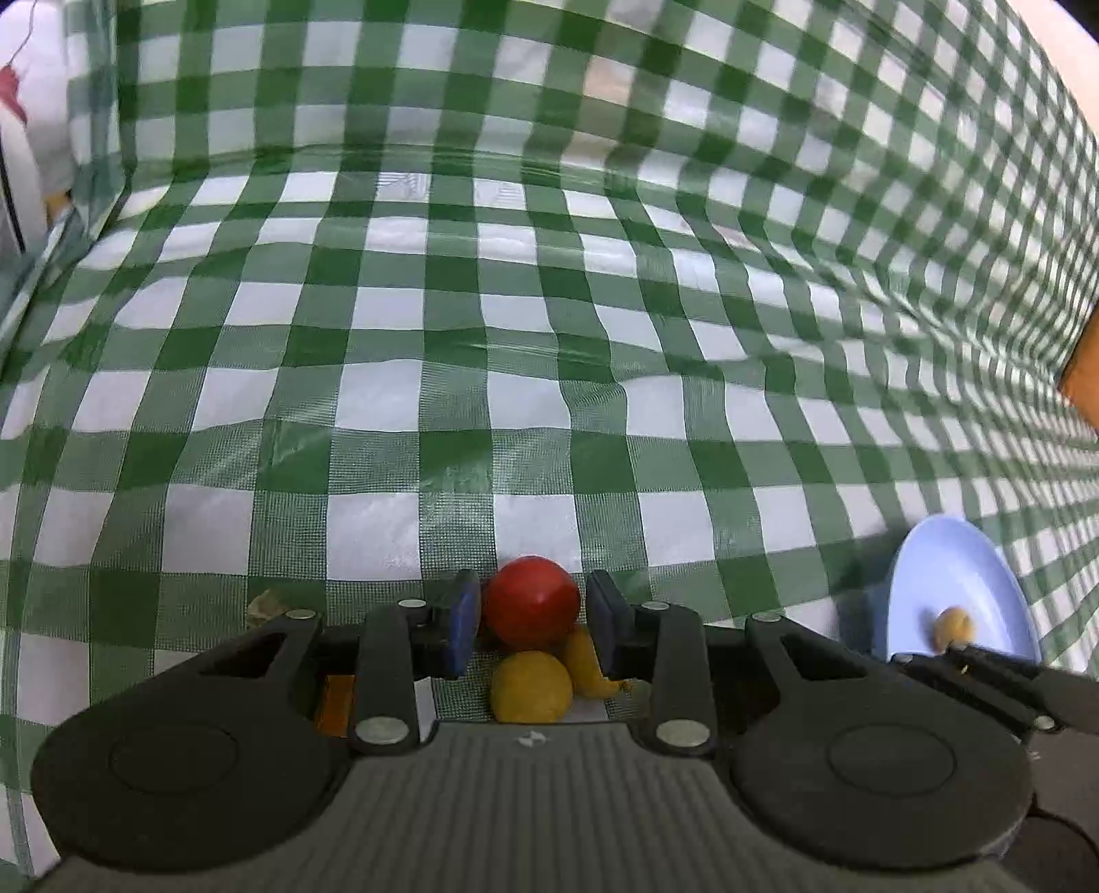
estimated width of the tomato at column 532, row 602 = 30 mm
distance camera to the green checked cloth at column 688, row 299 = 289 mm
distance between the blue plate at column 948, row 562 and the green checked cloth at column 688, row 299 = 232 mm
